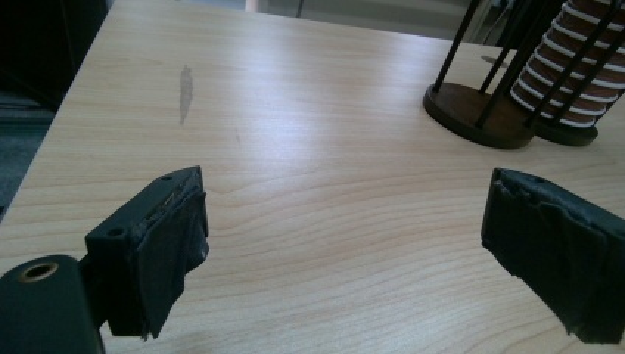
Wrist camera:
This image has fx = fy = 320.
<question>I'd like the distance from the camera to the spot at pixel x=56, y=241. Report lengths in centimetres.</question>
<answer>About 13.3 centimetres</answer>
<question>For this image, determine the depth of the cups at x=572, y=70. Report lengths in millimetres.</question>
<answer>About 269 millimetres</answer>
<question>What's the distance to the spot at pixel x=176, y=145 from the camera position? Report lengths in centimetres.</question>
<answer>About 19.6 centimetres</answer>
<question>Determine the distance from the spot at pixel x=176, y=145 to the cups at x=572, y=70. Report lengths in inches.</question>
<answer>About 12.6 inches</answer>
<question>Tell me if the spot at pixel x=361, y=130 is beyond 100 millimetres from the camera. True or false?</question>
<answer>True</answer>
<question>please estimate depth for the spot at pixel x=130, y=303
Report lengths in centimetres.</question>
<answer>About 6.5 centimetres</answer>
